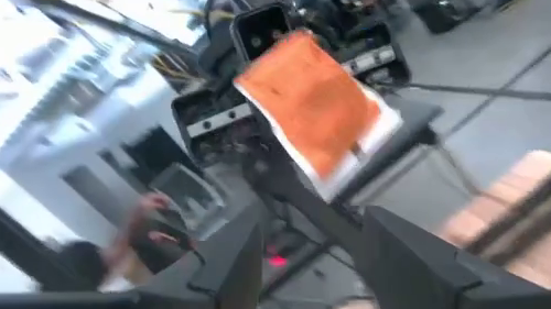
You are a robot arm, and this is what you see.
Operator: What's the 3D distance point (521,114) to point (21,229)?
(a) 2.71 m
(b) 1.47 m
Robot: a
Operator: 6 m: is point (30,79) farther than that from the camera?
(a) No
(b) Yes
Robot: a
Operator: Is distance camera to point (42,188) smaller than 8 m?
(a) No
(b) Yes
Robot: b
